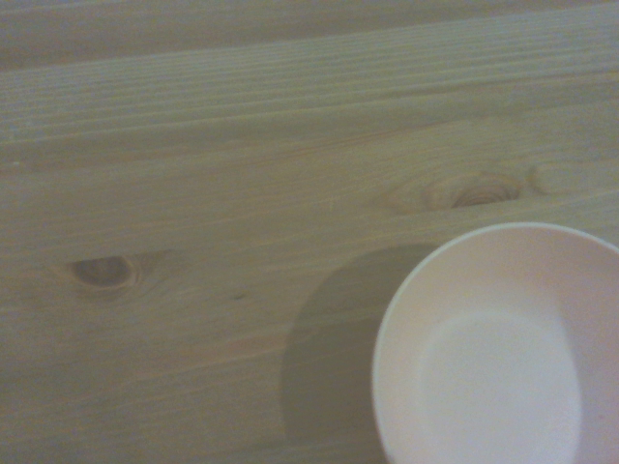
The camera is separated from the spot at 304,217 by 27.8 centimeters.
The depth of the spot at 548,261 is 25.2 centimeters.
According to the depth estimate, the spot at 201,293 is 26.4 centimeters from the camera.
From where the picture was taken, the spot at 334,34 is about 30.9 centimeters away.
